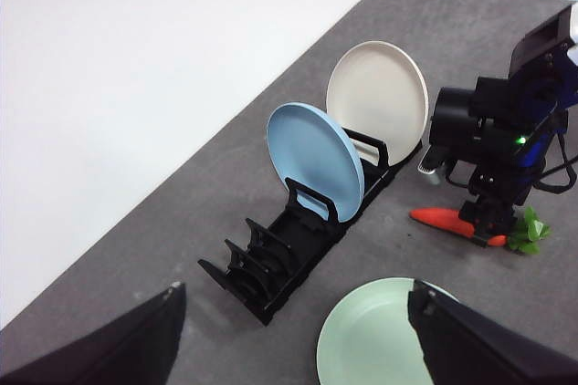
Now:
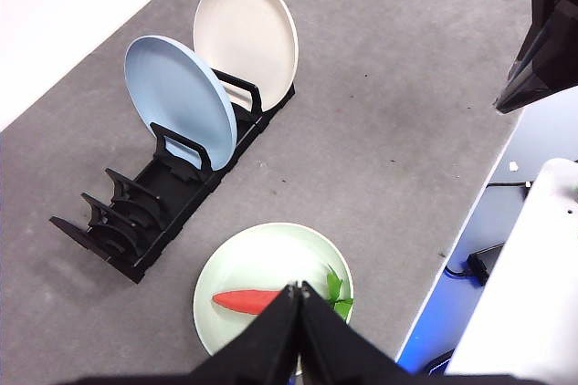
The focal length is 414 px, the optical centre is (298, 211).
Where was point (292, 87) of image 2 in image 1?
[420, 143]
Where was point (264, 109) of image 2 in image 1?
[391, 163]
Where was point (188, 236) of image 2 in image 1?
[313, 284]
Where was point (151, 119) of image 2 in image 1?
[286, 175]
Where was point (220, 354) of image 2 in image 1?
on the gripper
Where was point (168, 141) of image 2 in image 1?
[299, 194]
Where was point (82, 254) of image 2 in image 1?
[220, 294]
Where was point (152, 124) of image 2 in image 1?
[286, 179]
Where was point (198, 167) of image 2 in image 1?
[325, 218]
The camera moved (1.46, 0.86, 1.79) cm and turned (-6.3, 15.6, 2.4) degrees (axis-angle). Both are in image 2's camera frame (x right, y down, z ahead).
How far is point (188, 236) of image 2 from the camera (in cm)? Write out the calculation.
In image 1: (313, 284)
Lens distortion: small
With the camera's turn undone = (313, 284) rotated by (6.3, -15.6, -2.4) degrees = (201, 241)
Shift in x = 201 − 188 = 13 px
Pixels from centre = 201 − 298 = -97 px
Depth = (focal length × move right − pixels from centre × move ahead) ÷ shift = (414 × 1.46 − (-97) × 1.79) ÷ 13 = (604.44 − (-173.63)) ÷ 13 = 778.07 ÷ 13 = 59.9 cm
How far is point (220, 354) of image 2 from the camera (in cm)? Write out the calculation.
In image 1: it moves with the camera, so can't triangulate
Estimated depth ≈ 8.6 cm
